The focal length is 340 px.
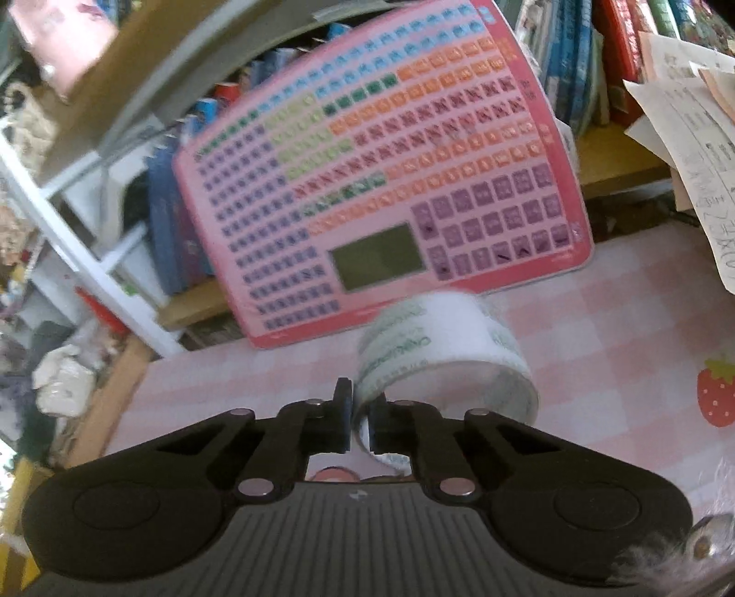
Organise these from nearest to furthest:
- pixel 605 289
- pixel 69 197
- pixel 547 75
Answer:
pixel 605 289 < pixel 547 75 < pixel 69 197

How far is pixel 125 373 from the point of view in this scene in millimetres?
447

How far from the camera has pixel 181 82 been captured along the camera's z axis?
1.334ft

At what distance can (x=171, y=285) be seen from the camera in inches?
18.84

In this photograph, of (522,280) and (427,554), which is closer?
(427,554)

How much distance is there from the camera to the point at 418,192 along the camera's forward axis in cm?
22.2

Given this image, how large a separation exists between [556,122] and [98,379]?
0.66 metres

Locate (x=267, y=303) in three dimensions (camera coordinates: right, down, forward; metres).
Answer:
(-0.080, -0.003, 0.308)

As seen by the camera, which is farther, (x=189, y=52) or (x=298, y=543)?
(x=189, y=52)

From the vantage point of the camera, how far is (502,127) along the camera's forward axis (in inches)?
7.21

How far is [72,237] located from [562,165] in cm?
53.3

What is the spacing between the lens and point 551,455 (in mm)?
61

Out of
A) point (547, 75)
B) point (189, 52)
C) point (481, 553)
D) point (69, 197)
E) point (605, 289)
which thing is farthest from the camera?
point (69, 197)

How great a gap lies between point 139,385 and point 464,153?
54.3cm

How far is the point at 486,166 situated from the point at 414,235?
0.07 metres

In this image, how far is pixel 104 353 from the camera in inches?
18.83

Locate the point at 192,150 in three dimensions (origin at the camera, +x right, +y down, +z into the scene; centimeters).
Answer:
(-15.1, -14.6, 27.2)

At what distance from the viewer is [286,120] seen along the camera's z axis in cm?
23.1

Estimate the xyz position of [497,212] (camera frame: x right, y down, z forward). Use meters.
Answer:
(0.094, -0.062, 0.208)

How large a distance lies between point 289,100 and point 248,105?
1.53 inches

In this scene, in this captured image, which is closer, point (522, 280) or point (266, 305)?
point (522, 280)

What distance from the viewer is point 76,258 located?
1.130 ft

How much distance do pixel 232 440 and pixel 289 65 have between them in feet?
0.85
